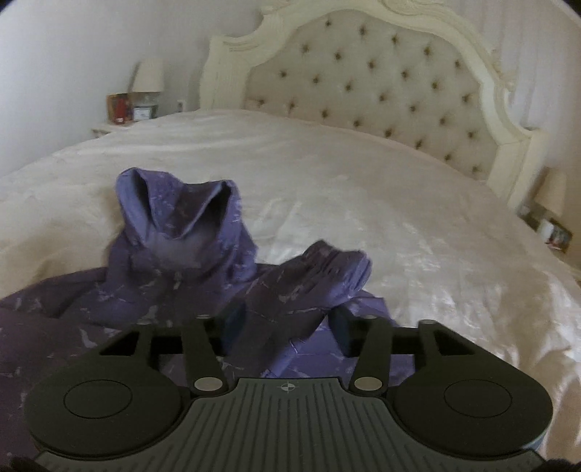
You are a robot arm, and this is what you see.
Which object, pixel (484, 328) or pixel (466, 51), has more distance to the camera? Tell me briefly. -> Looks like pixel (466, 51).
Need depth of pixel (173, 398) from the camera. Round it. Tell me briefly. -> It's roughly 5 cm from the lens.
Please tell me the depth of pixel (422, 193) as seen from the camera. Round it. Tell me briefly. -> It's roughly 70 cm from the lens.
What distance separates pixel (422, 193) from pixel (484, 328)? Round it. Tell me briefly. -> Roughly 50 cm in a straight line.
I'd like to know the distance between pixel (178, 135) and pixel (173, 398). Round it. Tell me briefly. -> Estimated: 86 cm.
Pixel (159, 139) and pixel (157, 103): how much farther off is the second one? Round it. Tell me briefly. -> Pixel (157, 103) is 57 cm farther back.
